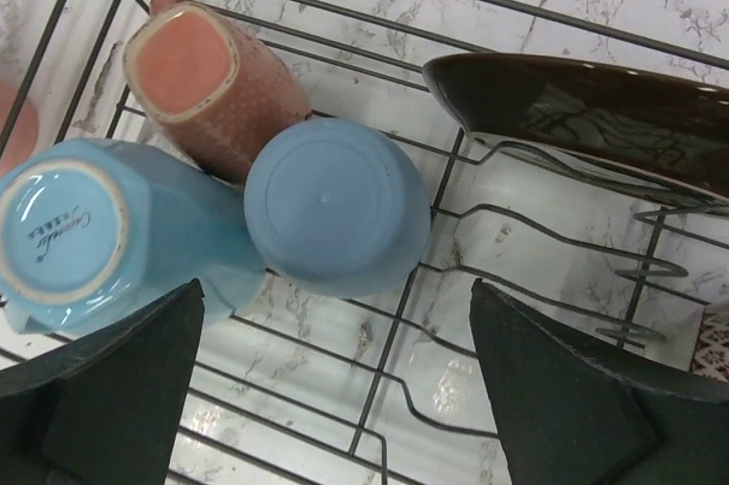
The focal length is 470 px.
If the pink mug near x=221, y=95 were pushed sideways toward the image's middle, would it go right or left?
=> Right.
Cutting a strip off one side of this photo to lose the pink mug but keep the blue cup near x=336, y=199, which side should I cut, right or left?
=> Left.
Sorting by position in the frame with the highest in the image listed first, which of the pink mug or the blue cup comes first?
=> The pink mug.
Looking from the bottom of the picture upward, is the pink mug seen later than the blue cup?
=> Yes.
